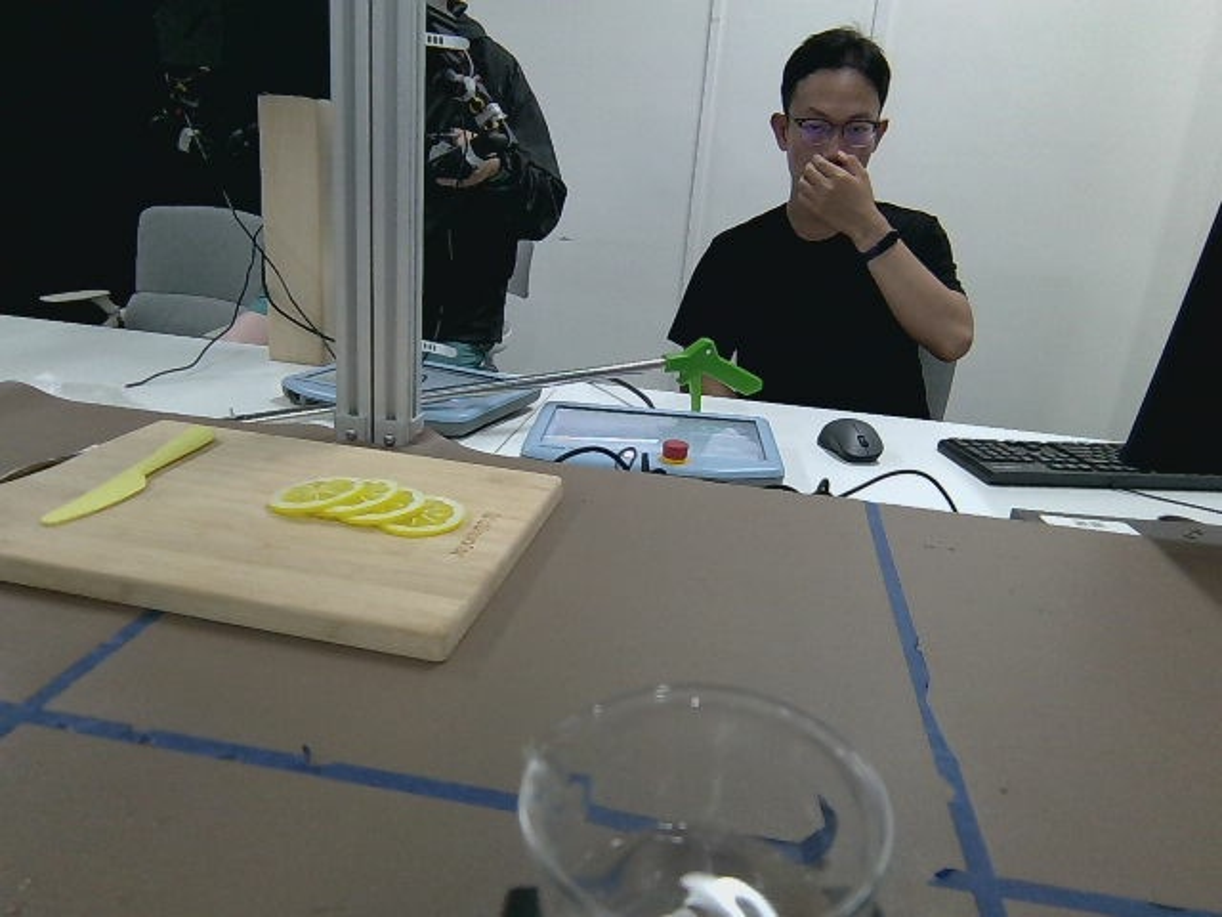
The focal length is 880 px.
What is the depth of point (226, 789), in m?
0.342
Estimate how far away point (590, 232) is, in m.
2.577
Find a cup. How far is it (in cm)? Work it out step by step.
Location: (676, 801)
Opposite edges: (520, 800), (886, 800)
Apparent span = 886 - 520 = 366 px
True span ~ 14.9 cm
Depth = focal length * true span / apparent span = 880 * 14.9 / 366 = 35.8 cm
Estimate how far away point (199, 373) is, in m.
1.300
